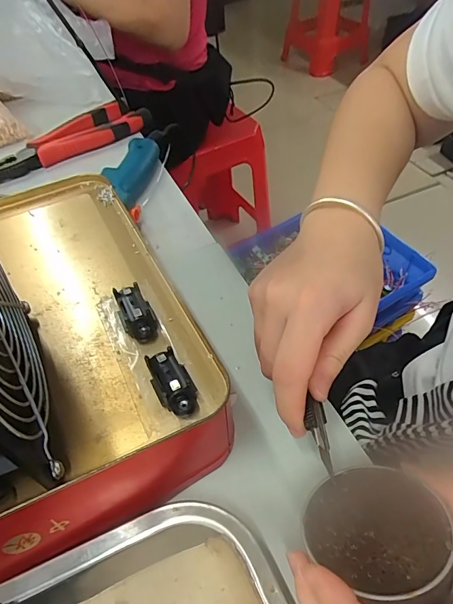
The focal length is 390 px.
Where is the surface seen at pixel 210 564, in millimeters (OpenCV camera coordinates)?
(-8, 138, 183)

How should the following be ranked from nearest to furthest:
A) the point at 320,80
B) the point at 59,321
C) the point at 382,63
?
the point at 59,321 < the point at 382,63 < the point at 320,80

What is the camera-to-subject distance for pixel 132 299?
0.219m

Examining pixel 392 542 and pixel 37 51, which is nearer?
pixel 392 542

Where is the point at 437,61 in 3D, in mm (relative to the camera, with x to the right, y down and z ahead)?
(147, -162, 303)

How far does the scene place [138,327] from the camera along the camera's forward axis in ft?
0.689

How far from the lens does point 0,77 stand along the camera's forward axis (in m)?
0.527

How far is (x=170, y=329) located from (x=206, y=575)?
133 millimetres

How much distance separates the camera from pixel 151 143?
452mm

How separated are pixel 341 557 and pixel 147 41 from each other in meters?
0.938

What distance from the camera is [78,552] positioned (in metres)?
0.176

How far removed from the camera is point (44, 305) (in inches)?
9.37

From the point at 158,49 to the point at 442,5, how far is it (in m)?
0.697

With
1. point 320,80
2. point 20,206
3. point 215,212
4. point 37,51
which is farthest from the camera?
point 320,80

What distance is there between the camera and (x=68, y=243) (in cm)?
27.7

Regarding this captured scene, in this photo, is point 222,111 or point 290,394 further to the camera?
point 222,111

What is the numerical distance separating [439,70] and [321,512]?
0.307 metres

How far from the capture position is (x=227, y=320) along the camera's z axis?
0.304m

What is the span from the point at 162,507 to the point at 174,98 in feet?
3.173

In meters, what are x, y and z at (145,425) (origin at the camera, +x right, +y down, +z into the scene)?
(-0.039, 0.061, 0.179)

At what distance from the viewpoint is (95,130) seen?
0.496 m

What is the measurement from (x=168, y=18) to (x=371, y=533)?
93.9 cm

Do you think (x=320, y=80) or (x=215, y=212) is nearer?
(x=215, y=212)
